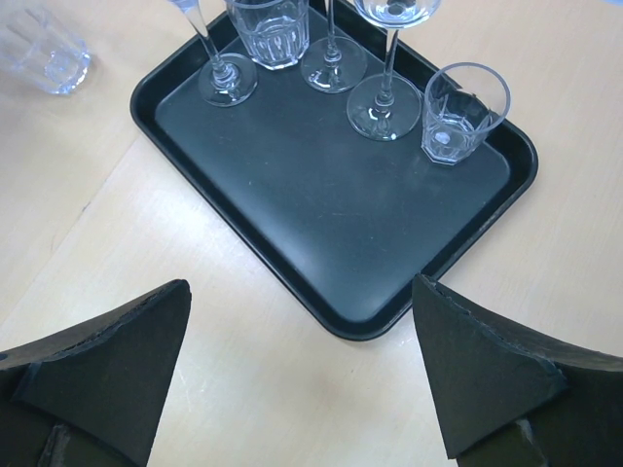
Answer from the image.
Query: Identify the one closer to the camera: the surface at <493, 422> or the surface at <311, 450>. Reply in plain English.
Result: Of the surface at <493, 422> and the surface at <311, 450>, the camera is closer to the surface at <493, 422>.
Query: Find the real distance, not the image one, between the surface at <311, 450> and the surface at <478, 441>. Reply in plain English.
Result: In the real scene, the surface at <311, 450> and the surface at <478, 441> are separated by 252 mm, point to point.
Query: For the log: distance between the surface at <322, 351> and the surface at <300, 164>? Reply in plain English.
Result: The segment joining the surface at <322, 351> and the surface at <300, 164> has a length of 174 mm.
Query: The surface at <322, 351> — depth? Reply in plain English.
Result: The surface at <322, 351> has a depth from the camera of 325 mm.
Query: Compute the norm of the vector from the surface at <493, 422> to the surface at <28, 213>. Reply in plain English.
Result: Measured point to point, the surface at <493, 422> and the surface at <28, 213> are 457 mm apart.
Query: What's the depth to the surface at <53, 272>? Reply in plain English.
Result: The depth of the surface at <53, 272> is 371 mm.
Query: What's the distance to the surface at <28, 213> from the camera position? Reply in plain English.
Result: The camera is separated from the surface at <28, 213> by 391 mm.
